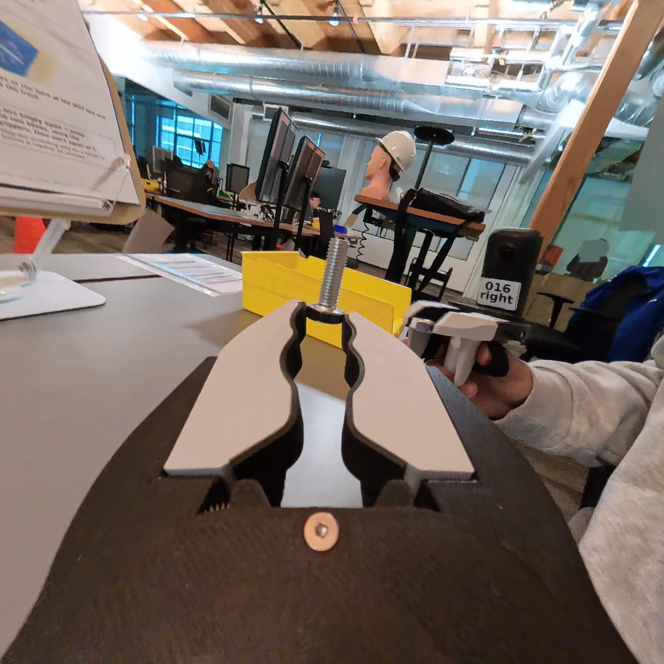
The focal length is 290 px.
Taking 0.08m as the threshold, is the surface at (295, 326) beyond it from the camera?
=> yes
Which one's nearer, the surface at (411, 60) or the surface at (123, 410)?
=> The surface at (123, 410) is closer.
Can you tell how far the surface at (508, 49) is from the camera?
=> Estimated at 3.40m.
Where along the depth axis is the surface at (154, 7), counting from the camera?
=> I'd say 4.37m.
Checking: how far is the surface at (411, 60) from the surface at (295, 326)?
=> Roughly 5.40m.
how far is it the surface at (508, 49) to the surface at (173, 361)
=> approx 5.00m
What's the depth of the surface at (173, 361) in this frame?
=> Estimated at 0.34m.
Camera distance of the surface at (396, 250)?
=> Its depth is about 1.81m.
